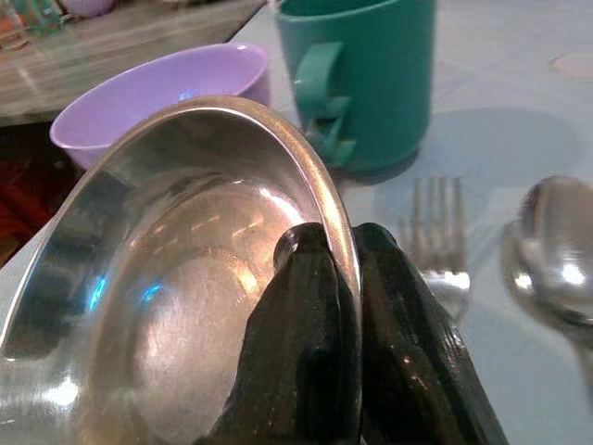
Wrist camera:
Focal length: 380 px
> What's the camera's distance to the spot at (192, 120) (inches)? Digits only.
5.0
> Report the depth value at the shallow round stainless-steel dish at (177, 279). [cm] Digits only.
15.1
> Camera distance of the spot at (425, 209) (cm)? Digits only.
18.0
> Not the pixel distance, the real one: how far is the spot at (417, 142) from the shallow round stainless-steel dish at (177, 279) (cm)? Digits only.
13.0
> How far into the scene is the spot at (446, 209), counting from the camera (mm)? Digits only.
176
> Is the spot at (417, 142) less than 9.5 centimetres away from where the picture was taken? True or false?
False
